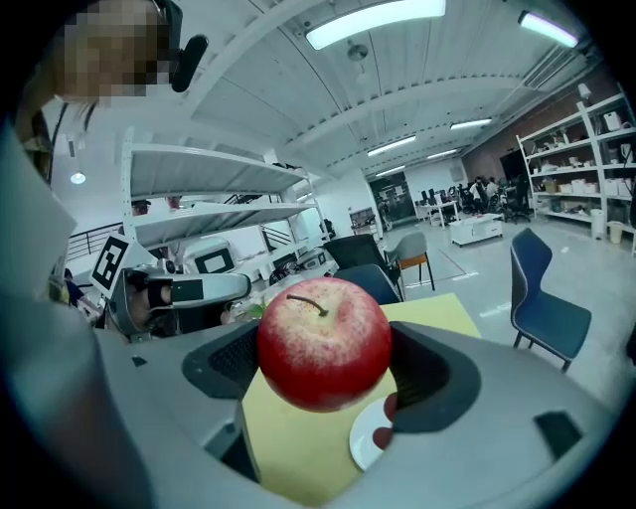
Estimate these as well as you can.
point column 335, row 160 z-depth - 162.0 inches
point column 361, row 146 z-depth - 139.5 inches
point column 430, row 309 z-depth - 15.8 inches
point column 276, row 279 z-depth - 82.6 inches
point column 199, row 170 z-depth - 34.7 inches
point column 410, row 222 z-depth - 199.2 inches
